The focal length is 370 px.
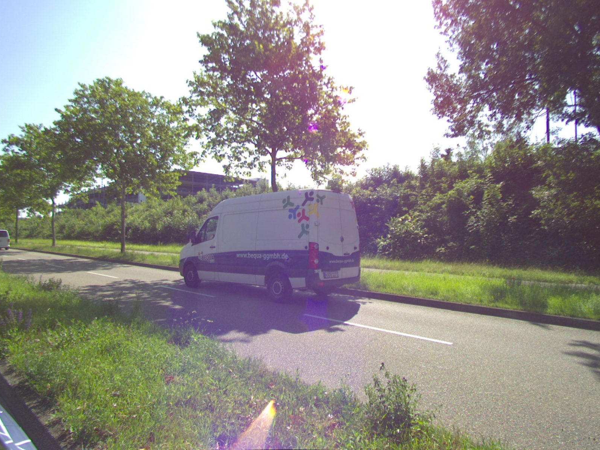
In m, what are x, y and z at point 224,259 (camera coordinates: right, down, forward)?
(-2.02, 0.90, 9.96)

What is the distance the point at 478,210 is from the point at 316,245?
18.5m

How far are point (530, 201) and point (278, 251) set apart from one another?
17.5m

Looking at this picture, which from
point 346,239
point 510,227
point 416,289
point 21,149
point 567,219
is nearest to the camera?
point 346,239

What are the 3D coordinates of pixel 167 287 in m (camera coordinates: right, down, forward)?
(-4.05, 1.84, 11.27)

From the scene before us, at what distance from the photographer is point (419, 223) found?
2396 cm

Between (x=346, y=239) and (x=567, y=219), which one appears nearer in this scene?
(x=346, y=239)

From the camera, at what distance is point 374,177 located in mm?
30783

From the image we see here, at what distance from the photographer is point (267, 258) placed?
883 centimetres

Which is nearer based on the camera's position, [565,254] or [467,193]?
[565,254]

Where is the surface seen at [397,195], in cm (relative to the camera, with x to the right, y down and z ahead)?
(692, -202, 2685)

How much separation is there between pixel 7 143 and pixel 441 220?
36340 mm

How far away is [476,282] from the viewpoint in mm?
11060

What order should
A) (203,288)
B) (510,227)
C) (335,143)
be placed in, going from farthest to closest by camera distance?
(510,227), (335,143), (203,288)

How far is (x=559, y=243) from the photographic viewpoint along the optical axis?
727 inches

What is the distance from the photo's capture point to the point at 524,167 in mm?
22568

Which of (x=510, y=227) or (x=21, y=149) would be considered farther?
(x=21, y=149)

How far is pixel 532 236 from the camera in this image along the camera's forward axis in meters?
19.4

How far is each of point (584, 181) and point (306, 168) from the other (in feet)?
36.4

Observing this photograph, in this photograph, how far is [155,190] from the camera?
26829 millimetres

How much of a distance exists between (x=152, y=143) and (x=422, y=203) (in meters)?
19.4

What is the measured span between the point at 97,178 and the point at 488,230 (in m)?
25.8

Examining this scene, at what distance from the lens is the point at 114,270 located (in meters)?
16.5
